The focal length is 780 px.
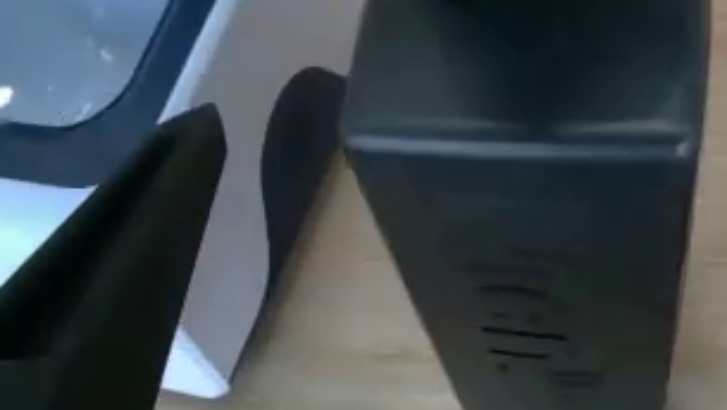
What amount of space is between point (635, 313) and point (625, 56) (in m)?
0.039

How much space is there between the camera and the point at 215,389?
169mm

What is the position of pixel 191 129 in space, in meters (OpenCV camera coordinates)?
(-0.024, -0.011, 0.113)

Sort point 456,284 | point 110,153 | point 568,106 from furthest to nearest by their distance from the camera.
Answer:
point 110,153 > point 456,284 > point 568,106

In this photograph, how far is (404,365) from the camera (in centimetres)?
17.1

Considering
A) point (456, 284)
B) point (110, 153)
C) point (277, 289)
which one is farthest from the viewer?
point (277, 289)

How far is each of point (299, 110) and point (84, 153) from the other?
1.93 inches

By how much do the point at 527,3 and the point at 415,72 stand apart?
0.013 metres

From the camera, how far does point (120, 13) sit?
6.33 inches

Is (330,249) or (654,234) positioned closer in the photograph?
(654,234)

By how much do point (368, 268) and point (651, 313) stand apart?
0.099 m

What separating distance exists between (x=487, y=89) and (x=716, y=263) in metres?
0.121

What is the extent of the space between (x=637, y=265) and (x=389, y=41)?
0.037m

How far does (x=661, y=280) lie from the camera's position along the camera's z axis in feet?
0.281

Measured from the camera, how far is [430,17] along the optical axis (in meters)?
0.076

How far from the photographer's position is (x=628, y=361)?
0.350 ft

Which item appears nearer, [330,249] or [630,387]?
[630,387]

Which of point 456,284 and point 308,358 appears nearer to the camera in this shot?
point 456,284

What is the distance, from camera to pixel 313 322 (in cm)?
18.2

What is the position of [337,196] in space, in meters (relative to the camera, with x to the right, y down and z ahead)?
(-0.006, -0.002, 0.199)

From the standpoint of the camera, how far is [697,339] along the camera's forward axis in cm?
16.0

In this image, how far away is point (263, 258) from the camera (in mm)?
170

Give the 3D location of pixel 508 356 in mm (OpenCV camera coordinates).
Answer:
(22, 22, 114)
